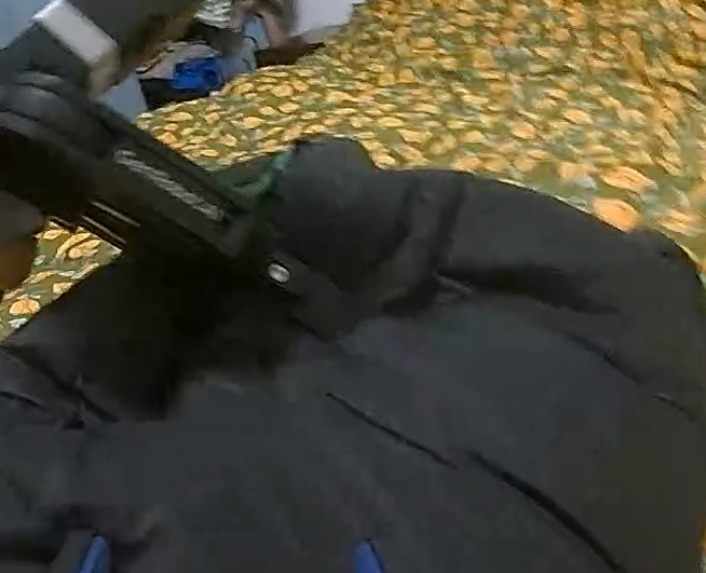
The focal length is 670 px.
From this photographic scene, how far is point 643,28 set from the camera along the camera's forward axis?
1216mm

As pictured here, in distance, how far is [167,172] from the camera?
15.9cm

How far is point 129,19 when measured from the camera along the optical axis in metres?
0.170

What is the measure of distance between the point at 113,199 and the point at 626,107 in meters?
0.946

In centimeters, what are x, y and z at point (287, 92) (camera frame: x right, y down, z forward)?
(-12.0, -39.1, 129.7)

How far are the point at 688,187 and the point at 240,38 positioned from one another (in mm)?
1899

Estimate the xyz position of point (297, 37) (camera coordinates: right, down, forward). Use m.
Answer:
(-0.178, -0.940, 2.383)

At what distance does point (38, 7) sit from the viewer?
1785mm

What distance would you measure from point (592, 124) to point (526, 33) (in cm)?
57.1

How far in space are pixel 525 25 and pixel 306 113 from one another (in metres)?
0.603

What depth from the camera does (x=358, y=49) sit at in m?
1.584

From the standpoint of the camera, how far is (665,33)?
3.888 feet

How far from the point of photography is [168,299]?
206 mm

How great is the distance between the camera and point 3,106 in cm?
13.9

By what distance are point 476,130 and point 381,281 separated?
2.329 ft

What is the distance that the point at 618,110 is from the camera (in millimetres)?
921

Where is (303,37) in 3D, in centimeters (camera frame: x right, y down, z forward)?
(-14.8, -90.7, 230.3)
